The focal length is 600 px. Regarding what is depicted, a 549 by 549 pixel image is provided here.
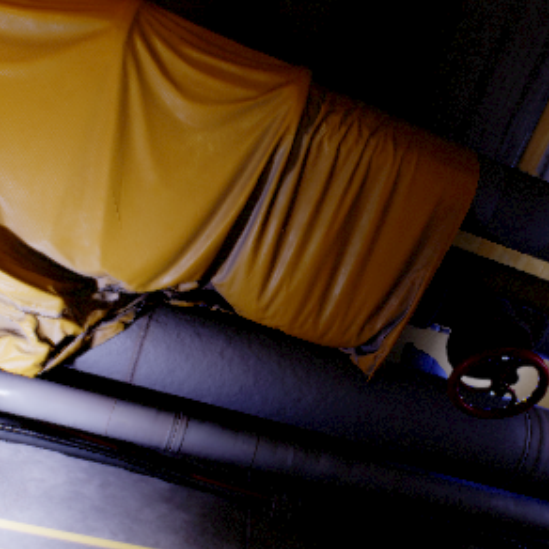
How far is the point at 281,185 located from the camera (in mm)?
3731

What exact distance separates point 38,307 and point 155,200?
91 cm

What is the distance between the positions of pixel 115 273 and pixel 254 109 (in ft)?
4.18

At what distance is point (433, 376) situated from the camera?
4543 millimetres

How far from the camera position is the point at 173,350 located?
4.05 metres

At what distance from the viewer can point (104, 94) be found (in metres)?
3.50

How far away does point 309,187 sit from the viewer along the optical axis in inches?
148

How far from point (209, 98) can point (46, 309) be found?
1525 mm

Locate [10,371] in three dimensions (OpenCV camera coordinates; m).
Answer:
(-1.49, 0.58, 3.62)

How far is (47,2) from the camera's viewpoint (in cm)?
344

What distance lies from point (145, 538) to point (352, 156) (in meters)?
2.46

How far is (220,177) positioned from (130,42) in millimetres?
827

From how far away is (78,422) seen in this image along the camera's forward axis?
3.70 m

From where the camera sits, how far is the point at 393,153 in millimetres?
3667

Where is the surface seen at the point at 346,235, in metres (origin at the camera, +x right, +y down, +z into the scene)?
(0.48, -0.23, 3.86)

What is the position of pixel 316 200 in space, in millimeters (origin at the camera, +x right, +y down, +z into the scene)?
(280, -441, 3751)

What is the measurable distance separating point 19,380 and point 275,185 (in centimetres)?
190

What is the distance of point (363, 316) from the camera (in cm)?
405
